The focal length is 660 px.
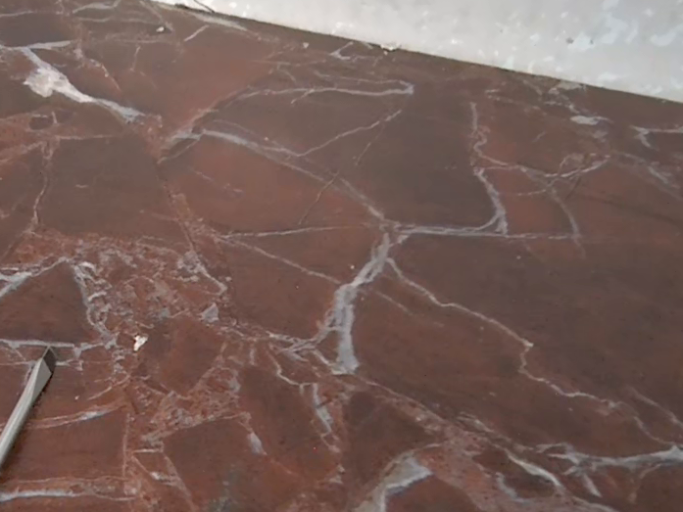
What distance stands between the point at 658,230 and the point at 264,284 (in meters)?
0.175

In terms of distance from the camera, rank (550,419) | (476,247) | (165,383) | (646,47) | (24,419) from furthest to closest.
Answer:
(646,47) > (476,247) > (550,419) > (165,383) > (24,419)

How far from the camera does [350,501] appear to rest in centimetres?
20.1

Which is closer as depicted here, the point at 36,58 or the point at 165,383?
the point at 165,383

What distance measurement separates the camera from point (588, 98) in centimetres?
40.8

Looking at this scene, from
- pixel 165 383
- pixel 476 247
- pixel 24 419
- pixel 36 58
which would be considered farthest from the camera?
pixel 36 58

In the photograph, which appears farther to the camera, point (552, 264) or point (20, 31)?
point (20, 31)

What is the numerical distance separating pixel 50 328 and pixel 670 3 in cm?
37.4

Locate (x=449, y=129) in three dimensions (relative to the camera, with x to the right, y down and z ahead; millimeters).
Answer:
(45, -54, 360)

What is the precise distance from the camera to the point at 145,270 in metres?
0.244

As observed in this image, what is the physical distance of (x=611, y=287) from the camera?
302mm

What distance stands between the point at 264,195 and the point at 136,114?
78mm

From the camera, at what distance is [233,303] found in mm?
244

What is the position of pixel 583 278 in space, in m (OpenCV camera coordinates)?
(0.088, 0.011, 0.302)

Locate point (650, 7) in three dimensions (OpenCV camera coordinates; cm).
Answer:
(15.1, -11.9, 44.3)

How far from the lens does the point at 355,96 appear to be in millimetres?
365

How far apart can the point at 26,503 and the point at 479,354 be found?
16.3 cm

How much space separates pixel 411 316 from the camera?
26.3cm

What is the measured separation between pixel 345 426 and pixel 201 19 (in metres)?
0.261

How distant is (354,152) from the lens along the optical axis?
331mm

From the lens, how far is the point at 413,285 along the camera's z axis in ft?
0.905

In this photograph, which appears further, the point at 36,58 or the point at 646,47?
the point at 646,47

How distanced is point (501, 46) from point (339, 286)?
9.58 inches
